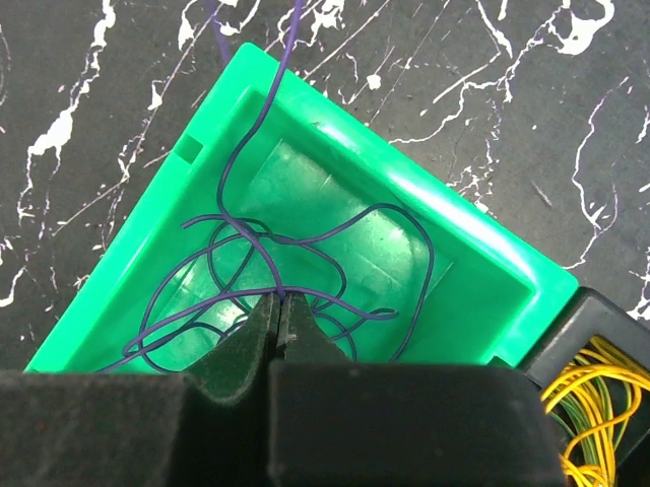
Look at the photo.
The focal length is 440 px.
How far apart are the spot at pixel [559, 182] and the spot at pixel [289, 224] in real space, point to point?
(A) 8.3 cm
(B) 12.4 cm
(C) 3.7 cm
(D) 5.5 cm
B
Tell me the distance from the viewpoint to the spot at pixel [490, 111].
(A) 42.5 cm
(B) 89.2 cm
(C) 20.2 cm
C
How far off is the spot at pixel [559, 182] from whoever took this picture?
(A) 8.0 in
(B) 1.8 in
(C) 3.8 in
A
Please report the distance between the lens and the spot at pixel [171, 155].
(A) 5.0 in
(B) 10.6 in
A
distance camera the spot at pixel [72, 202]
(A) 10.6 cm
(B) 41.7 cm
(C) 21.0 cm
C
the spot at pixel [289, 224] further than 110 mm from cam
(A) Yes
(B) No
A
